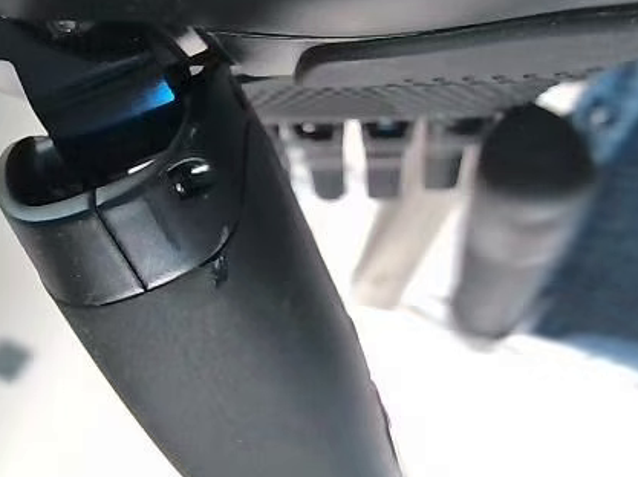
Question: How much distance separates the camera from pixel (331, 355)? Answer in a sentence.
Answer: From the viewpoint of this photo, pixel (331, 355) is 7.2 centimeters away.

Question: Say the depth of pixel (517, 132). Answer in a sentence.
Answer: Looking through the camera, pixel (517, 132) is about 12.6 centimeters away.

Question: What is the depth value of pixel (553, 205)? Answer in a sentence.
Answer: From the look of it, pixel (553, 205) is 12.4 centimeters from the camera.

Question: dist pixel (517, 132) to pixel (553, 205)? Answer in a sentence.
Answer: Going straight from pixel (517, 132) to pixel (553, 205) covers 2.2 centimeters.

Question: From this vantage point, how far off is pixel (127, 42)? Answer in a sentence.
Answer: The z-distance from the camera to pixel (127, 42) is 5.7 centimeters.

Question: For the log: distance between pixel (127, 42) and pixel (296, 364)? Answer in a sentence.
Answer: The distance from pixel (127, 42) to pixel (296, 364) is 4.8 centimeters.

